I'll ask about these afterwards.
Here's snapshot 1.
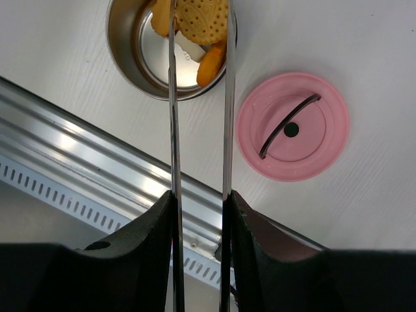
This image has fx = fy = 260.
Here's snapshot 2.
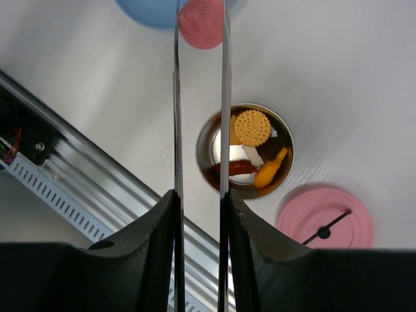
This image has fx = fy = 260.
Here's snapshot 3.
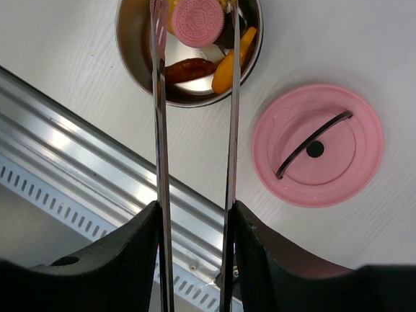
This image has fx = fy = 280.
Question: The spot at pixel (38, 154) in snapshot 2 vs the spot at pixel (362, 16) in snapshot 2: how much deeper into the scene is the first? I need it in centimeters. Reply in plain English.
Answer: I'd say 9.9 cm.

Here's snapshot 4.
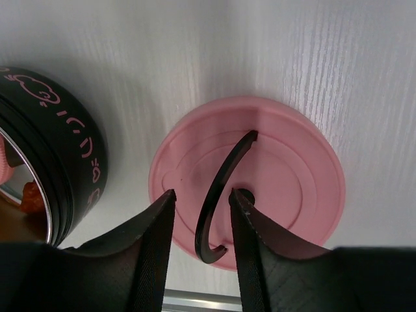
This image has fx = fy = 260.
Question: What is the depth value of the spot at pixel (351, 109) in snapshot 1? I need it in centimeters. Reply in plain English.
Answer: Its depth is about 28.3 cm.

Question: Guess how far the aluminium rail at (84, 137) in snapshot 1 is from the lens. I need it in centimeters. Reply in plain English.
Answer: Estimated at 33.0 cm.

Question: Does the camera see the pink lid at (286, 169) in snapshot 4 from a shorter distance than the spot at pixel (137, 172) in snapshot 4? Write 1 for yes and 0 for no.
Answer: 1

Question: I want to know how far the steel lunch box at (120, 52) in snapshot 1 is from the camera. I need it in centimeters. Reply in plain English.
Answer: The depth is 24.9 cm.

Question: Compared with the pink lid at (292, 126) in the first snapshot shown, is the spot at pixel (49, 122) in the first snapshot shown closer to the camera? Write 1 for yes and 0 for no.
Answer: 0

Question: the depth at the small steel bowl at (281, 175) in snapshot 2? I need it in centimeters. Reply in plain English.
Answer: The depth is 31.8 cm.

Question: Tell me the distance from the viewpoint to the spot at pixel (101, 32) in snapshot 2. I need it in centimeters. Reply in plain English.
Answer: The depth is 39.0 cm.

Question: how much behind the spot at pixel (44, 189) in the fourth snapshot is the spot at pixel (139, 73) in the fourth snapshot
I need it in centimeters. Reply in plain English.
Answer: 3.5 cm.

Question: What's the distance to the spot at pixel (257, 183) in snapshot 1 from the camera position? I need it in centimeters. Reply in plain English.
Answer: Its depth is about 32.1 cm.

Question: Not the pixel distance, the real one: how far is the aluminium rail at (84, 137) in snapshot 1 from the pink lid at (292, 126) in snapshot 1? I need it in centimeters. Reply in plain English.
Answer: Somewhere around 25.9 cm.

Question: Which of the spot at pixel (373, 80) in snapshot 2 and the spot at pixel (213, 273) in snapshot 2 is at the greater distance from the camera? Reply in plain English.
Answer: Looks like the spot at pixel (213, 273) in snapshot 2.

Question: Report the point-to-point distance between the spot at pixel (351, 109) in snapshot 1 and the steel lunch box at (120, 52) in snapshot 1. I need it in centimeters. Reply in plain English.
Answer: 25.5 cm

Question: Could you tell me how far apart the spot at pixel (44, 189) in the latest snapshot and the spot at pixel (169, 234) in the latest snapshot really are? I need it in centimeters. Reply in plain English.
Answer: Around 6.4 cm.

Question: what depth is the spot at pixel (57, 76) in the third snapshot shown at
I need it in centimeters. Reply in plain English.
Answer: 31.7 cm from the camera.

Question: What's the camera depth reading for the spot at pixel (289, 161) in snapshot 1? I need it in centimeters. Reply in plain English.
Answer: Estimated at 29.4 cm.

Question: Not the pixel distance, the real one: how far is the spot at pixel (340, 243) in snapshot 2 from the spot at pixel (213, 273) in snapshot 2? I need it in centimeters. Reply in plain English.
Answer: Just about 19.0 cm.

